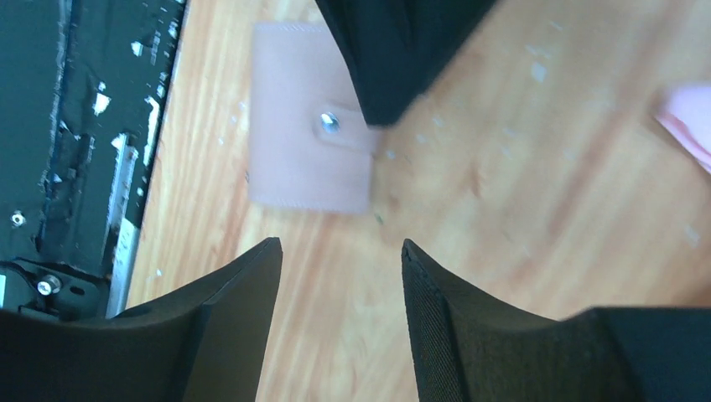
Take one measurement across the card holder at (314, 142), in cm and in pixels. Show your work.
Actual size ≈ 10.3 cm
Opposite edges: (312, 209), (319, 25)
Apparent size = sqrt((319 - 312)^2 + (209 - 25)^2) = 184 px
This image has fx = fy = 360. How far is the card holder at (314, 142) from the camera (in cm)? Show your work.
Depth = focal length * actual size / apparent size = 360 * 10.3 / 184 = 20.2 cm
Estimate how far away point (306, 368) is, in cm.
28.0
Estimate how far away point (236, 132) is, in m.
0.233
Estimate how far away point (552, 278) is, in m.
0.249
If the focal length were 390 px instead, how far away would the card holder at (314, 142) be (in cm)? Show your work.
Depth = focal length * actual size / apparent size = 390 * 10.3 / 184 = 21.8 cm
